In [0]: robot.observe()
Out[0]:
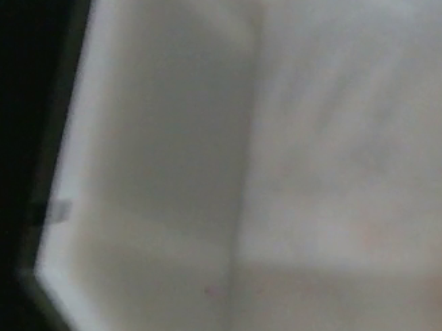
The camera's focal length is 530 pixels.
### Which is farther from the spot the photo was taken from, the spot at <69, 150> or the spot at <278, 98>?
the spot at <278, 98>

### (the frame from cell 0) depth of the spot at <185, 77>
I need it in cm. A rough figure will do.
18 centimetres

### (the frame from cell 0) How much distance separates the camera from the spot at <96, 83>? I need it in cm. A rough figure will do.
15 centimetres

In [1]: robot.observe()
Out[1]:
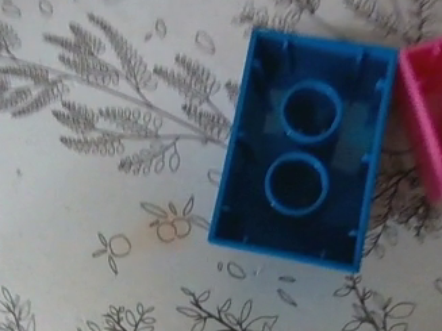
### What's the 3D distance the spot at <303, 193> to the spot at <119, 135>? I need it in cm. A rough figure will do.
5 centimetres

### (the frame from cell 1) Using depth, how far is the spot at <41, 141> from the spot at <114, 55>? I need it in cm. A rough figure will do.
3 centimetres

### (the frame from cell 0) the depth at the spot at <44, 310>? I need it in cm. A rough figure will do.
15 centimetres

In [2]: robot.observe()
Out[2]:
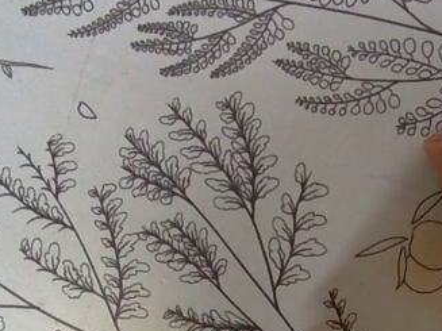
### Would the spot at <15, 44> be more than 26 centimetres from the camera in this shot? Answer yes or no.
no

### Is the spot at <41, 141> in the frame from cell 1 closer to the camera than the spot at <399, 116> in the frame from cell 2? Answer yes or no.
no

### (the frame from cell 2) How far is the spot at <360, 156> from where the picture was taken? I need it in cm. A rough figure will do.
9 centimetres

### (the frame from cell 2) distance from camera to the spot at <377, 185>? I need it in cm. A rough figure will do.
9 centimetres

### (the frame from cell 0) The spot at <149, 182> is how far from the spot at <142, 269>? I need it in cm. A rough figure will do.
3 centimetres

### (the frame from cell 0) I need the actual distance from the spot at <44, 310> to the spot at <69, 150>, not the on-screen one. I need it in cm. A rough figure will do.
5 centimetres

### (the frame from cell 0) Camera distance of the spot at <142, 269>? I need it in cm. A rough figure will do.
16 centimetres

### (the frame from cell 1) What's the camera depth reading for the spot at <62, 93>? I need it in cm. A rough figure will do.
15 centimetres

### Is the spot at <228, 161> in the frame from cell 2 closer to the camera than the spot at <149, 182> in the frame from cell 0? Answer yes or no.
yes

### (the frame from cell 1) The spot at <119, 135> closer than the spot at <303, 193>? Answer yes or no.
no

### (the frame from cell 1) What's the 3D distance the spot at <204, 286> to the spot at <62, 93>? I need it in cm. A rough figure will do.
7 centimetres

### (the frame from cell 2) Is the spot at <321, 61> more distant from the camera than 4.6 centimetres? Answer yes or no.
yes

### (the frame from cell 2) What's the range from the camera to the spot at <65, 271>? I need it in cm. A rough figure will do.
10 centimetres

